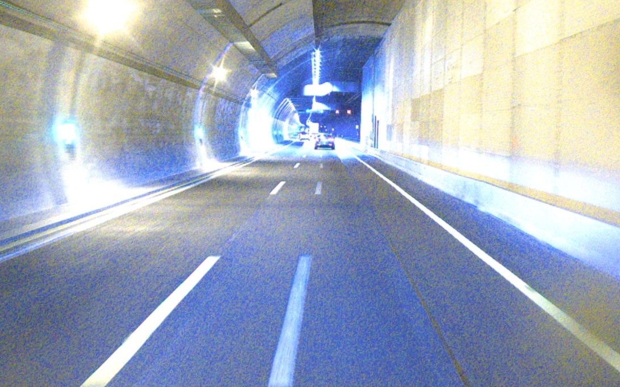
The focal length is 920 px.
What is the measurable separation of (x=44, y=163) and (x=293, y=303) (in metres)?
10.3

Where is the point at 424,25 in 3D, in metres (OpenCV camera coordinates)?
(4.94, -6.89, 39.07)

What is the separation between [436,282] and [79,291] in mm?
3598

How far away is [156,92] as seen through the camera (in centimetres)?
2841

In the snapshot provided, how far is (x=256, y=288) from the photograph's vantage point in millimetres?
9221

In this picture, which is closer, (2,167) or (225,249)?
(225,249)

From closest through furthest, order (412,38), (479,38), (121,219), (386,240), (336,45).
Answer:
(386,240) < (121,219) < (479,38) < (412,38) < (336,45)

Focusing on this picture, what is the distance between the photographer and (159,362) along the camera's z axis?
639 centimetres

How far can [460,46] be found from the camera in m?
27.8

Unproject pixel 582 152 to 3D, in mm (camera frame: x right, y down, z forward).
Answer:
(4320, -616, 14327)

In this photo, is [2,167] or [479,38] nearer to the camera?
[2,167]

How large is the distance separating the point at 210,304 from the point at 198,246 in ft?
14.2

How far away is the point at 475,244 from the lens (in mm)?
12975

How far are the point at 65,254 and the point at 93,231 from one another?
259 cm

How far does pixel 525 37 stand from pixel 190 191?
10.1 metres

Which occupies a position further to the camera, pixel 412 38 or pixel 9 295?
pixel 412 38

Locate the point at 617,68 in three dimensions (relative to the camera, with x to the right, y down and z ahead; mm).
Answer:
(4305, -1656, 12574)

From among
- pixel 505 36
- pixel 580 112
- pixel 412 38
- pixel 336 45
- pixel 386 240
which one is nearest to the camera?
pixel 386 240

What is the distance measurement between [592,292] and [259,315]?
11.1ft

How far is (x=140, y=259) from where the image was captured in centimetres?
1130

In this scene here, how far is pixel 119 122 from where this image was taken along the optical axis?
78.1 feet

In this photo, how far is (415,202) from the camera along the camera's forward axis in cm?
2071

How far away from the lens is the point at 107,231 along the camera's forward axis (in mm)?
14442
